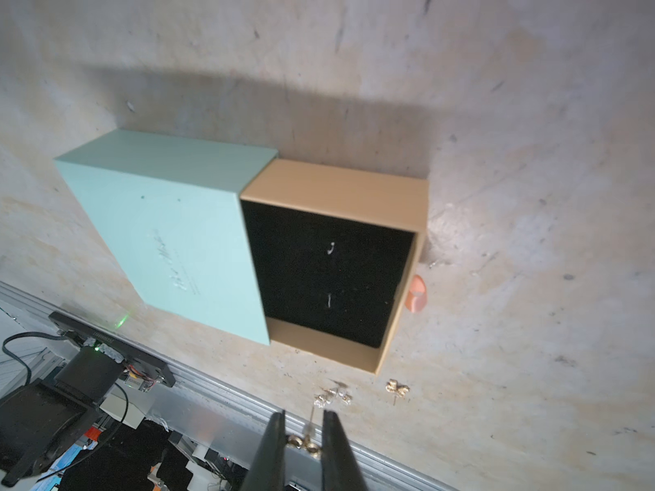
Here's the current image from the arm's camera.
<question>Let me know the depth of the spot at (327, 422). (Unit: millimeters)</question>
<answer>81 mm</answer>
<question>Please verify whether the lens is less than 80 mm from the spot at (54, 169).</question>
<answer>nope</answer>
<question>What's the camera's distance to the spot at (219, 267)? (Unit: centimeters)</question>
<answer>12.5 cm</answer>
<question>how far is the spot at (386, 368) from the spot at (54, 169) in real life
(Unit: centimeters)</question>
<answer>27.7 cm</answer>
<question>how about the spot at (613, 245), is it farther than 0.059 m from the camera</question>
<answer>yep</answer>
